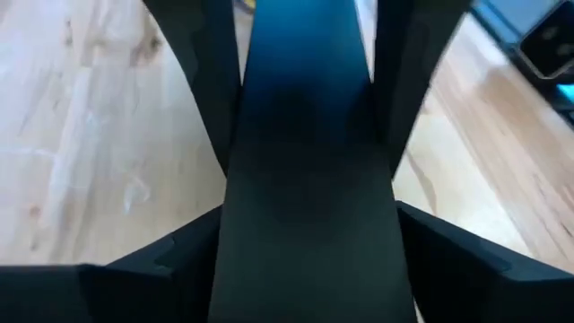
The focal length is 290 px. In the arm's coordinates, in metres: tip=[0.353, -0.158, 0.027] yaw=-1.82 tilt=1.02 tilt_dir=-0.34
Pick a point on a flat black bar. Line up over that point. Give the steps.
Flat black bar: pixel (309, 179)
Where the gripper would land: (316, 215)
Error right in the image ≈ -0.008 m
Error up in the image ≈ -0.004 m
Image right, in the arm's axes = (cos(yaw), sin(yaw)) = (cos(-1.82), sin(-1.82)) = (-0.247, -0.969)
Image up, in the arm's axes = (-sin(yaw), cos(yaw)) = (0.969, -0.247)
Move = error right * image right + error up * image up = -0.008 * (-0.247, -0.969) + (-0.004) * (0.969, -0.247) = (-0.002, 0.009) m
Target = tip + move = (0.353, -0.158) + (-0.002, 0.009) = (0.351, -0.149) m
Length of the move = sqrt((-0.002)^2 + 0.009^2) = 0.009 m
Lined up to begin with (within 0.02 m)? 0.009 < 0.02, so yes
